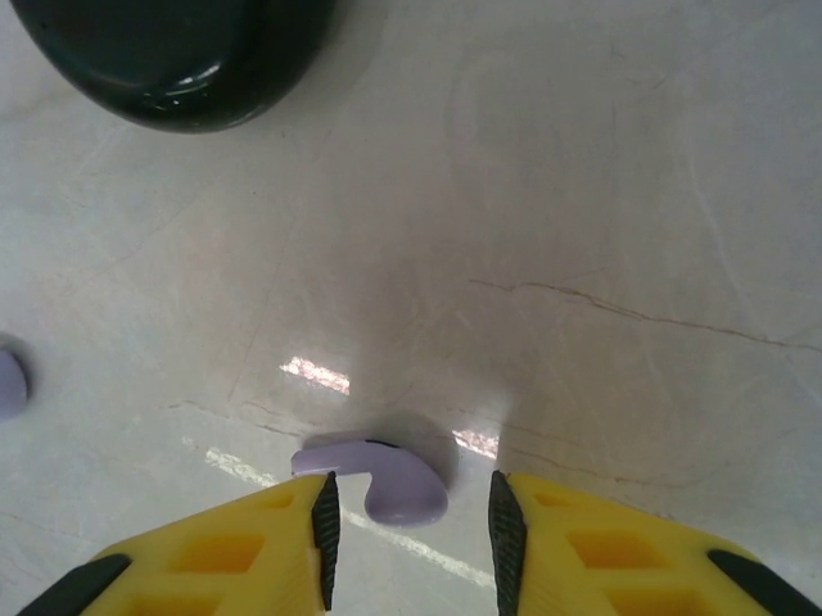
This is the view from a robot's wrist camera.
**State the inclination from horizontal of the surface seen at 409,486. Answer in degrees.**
59

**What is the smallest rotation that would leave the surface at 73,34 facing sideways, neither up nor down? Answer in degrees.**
85

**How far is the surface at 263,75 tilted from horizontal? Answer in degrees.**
66

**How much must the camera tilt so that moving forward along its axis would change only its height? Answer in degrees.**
25

